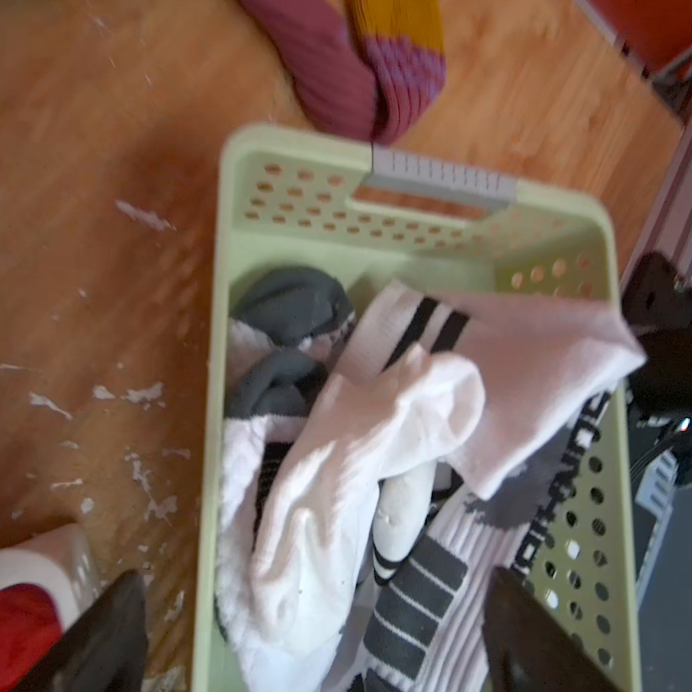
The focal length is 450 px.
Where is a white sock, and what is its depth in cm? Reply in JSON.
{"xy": [386, 426], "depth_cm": 18.2}
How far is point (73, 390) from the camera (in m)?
0.222
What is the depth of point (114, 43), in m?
0.247
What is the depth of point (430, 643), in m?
0.207
